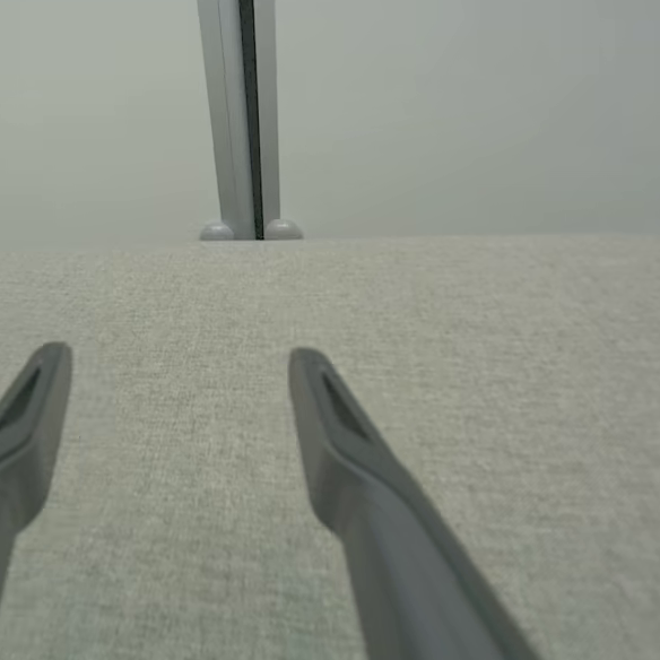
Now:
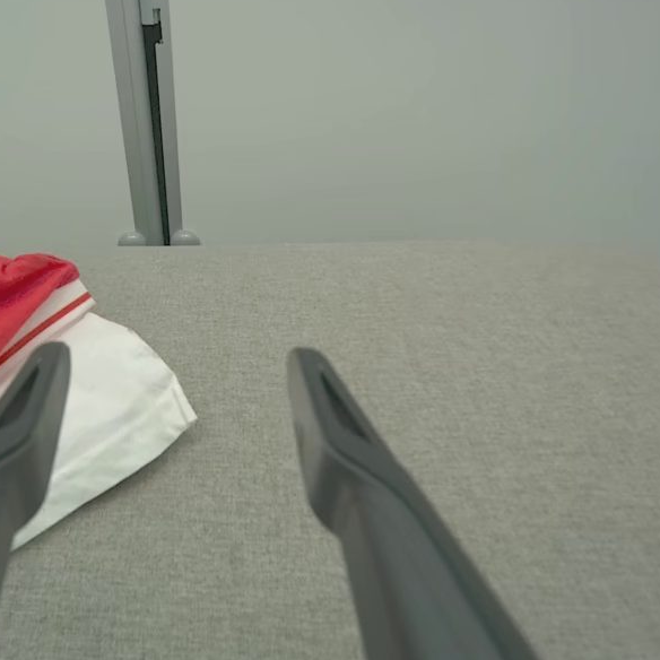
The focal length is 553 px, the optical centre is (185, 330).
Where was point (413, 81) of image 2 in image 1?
[605, 15]
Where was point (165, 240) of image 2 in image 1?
[257, 232]
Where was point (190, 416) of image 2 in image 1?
hidden
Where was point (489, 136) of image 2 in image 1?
out of view
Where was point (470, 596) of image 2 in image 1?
on the gripper
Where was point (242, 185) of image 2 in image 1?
[359, 163]
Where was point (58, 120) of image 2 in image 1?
[129, 87]
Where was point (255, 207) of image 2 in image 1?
[375, 190]
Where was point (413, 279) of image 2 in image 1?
out of view
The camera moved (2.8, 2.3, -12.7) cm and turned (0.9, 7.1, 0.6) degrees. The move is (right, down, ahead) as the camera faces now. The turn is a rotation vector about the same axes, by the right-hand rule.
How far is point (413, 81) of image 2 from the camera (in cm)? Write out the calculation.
In image 1: (605, 15)
Lens distortion: too large to triangulate
Depth ~ 58.8 cm
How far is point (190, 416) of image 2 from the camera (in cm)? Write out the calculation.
In image 1: hidden, so can't triangulate
Depth ~ 23.6 cm
